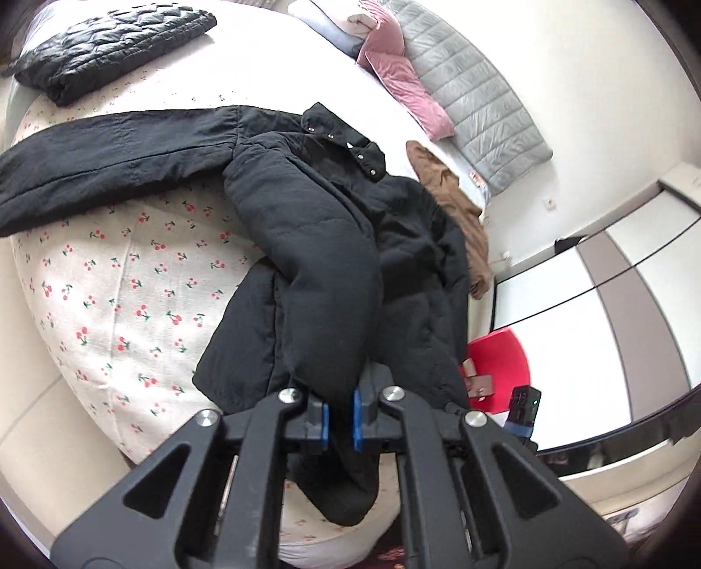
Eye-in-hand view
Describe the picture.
A gripper holds part of a black jacket spread on a bed with a cherry-print sheet, with pillows, a brown garment and a white and grey-brown wardrobe nearby.

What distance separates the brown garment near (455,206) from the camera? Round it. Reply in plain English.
The brown garment near (455,206) sits about 0.82 m away.

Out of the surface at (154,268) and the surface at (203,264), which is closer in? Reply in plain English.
It's the surface at (154,268).

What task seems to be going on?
Folding a jacket

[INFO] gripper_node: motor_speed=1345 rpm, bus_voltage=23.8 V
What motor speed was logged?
1345 rpm

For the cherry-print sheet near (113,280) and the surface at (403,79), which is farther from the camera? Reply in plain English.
The surface at (403,79).

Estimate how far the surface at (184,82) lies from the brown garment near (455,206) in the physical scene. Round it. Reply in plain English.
They're about 0.84 m apart.

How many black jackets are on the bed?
There is one black jacket on the bed.

